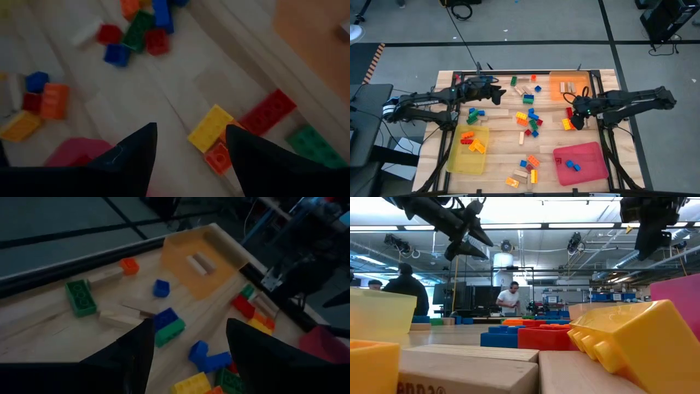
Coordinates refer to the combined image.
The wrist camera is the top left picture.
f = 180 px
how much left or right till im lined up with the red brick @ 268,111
0.109m to the right
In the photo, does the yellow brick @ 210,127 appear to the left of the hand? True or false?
false
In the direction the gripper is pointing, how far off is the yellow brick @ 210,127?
~0.120m
